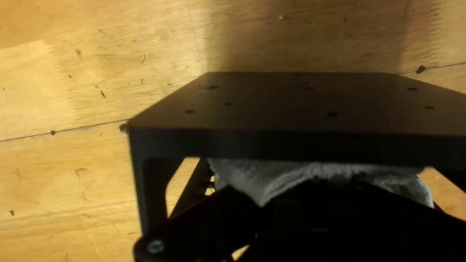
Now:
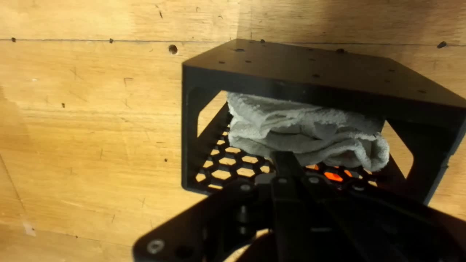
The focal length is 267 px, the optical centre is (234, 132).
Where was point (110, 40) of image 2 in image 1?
[52, 132]
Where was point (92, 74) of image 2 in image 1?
[38, 173]
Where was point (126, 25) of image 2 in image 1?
[66, 112]
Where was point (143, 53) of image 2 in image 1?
[92, 139]
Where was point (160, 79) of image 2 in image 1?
[117, 163]
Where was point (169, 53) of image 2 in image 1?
[121, 133]
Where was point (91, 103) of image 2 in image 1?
[43, 205]
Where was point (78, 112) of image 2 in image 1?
[31, 217]
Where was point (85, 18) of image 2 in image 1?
[18, 113]
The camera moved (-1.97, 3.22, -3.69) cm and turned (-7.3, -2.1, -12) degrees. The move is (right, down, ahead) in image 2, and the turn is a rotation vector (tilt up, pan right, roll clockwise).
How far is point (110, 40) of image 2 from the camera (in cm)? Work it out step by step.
In image 1: (52, 132)
Lens distortion: small
With the camera's turn undone = (52, 132) rotated by (7.3, 2.1, 12) degrees = (70, 62)
Shift in x = 70 - 110 = -40 px
Pixels from centre = 70 - 234 = -164 px
Depth = (focal length * move right - pixels from centre * move ahead) / shift = (267 * (-1.97) - (-164) * (-3.69)) / (-40) = (-525.99 - 605.16) / (-40) = -1131.15 / (-40) = 28.3 cm
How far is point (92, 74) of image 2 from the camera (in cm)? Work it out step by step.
In image 1: (38, 173)
Lens distortion: small
With the camera's turn undone = (38, 173) rotated by (7.3, 2.1, 12) degrees = (52, 99)
Shift in x = 52 - 92 = -40 px
Pixels from centre = 52 - 234 = -182 px
Depth = (focal length * move right - pixels from centre * move ahead) / shift = (267 * (-1.97) - (-182) * (-3.69)) / (-40) = (-525.99 - 671.58) / (-40) = -1197.57 / (-40) = 29.9 cm
